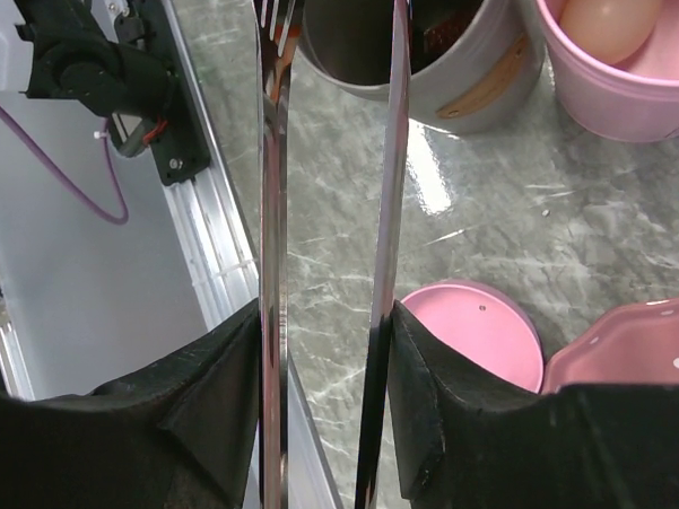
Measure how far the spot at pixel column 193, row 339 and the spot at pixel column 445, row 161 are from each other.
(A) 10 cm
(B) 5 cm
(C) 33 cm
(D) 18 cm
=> (C)
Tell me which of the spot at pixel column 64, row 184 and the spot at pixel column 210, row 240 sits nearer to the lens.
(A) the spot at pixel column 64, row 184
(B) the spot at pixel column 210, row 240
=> (B)
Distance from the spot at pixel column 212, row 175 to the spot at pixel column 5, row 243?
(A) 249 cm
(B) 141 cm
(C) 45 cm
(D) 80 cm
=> (C)
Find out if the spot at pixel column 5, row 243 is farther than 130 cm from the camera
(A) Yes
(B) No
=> (B)
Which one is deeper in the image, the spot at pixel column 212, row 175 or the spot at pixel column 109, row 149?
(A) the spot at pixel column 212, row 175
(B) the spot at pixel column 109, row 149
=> (B)
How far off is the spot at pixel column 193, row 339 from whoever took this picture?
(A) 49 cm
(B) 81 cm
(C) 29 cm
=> (A)
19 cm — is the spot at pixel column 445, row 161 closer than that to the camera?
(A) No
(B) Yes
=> (A)
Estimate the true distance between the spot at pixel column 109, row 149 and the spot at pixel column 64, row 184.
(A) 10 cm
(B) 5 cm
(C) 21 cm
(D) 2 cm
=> (A)
